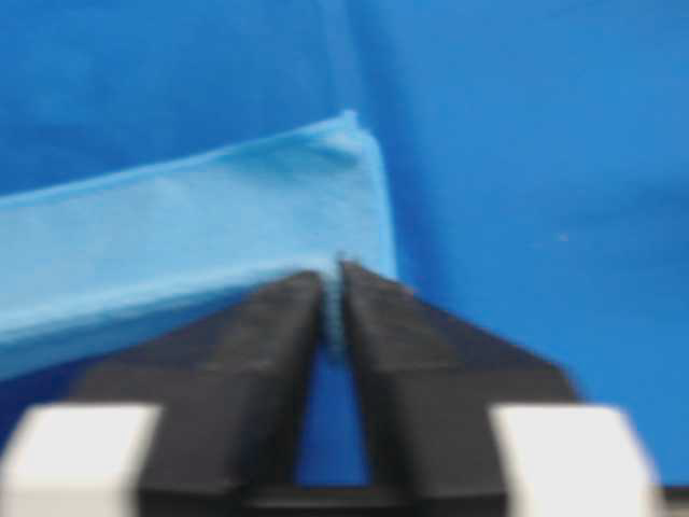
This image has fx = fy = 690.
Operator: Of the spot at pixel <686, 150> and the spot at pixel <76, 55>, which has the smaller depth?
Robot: the spot at pixel <686, 150>
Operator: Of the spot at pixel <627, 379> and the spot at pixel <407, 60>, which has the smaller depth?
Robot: the spot at pixel <627, 379>
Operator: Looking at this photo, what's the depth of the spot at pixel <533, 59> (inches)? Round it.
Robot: 10 inches
